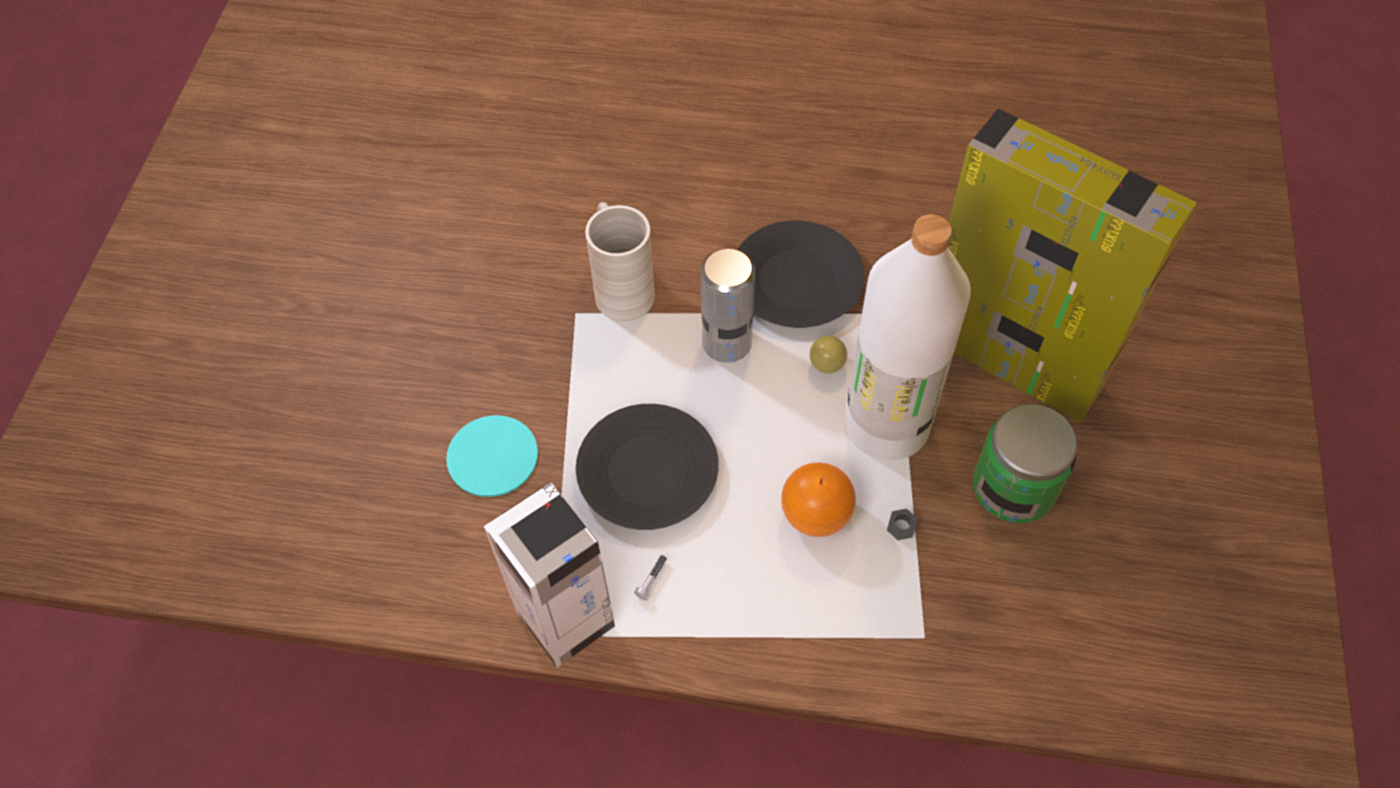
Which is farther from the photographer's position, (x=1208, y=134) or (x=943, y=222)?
(x=1208, y=134)

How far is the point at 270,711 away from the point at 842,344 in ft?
3.41

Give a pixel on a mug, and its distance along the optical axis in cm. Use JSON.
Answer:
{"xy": [621, 272], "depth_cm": 124.6}

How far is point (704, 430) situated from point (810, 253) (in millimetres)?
261

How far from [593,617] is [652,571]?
3.55 inches

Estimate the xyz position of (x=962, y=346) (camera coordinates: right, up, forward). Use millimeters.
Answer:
(274, 50, 1275)

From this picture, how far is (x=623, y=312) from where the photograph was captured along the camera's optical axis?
4.284 feet

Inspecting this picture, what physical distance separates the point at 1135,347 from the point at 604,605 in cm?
63.2

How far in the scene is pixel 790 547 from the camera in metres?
1.18

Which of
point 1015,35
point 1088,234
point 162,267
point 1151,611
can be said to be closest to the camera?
point 1088,234

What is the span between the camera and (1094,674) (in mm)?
1111

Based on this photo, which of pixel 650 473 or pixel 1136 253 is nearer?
pixel 1136 253

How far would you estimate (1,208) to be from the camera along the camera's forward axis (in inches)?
88.44

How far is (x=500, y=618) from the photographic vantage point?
1.15 metres

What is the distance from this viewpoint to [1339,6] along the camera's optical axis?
97.54 inches

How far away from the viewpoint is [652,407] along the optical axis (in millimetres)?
1246

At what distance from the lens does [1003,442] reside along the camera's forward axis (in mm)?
1123

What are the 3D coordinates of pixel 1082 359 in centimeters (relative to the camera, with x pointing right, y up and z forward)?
(36.7, 3.3, 117.2)
